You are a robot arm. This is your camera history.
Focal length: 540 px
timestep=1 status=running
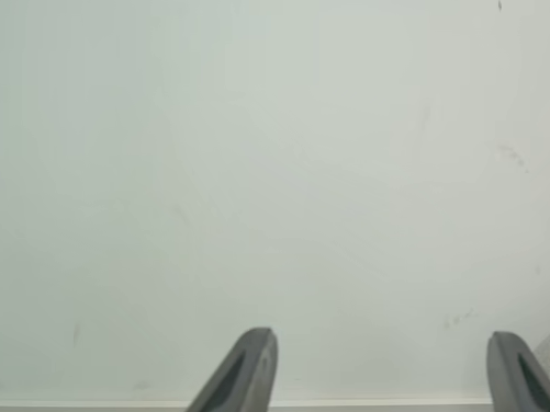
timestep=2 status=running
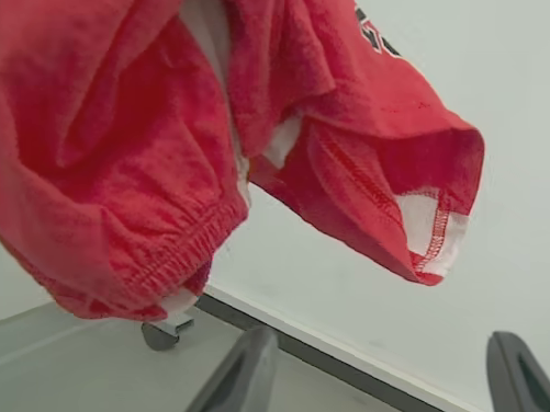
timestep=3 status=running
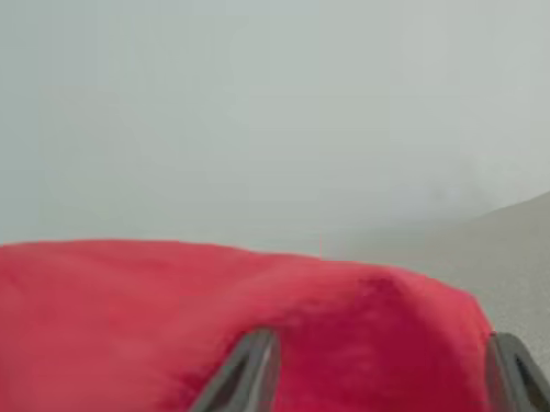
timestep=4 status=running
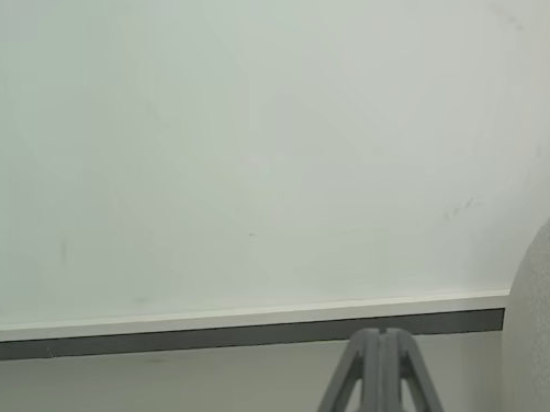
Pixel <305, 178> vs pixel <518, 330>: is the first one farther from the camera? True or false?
True
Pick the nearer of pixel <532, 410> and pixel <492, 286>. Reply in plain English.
Closer: pixel <532, 410>
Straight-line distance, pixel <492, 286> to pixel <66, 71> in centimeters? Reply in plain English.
Looks like 59.4 centimeters.
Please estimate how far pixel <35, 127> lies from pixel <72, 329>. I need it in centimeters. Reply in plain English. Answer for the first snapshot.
Around 28.5 centimeters, point to point.
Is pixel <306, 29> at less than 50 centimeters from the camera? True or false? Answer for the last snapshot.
False
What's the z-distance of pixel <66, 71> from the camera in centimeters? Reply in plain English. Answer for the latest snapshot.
Estimated at 71.7 centimeters.
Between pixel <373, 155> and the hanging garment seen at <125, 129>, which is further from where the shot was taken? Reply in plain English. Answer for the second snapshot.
Pixel <373, 155> is the farther one.
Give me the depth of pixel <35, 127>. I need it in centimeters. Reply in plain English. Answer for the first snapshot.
76.0 centimeters from the camera.
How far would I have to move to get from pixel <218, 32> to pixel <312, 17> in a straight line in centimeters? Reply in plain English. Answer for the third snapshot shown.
~11.4 centimeters
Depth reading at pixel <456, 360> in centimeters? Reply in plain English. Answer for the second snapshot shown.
Roughly 73.4 centimeters from the viewpoint.
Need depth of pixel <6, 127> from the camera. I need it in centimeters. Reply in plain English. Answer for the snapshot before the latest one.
Estimated at 48.7 centimeters.
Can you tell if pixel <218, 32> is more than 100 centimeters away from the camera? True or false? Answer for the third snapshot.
False
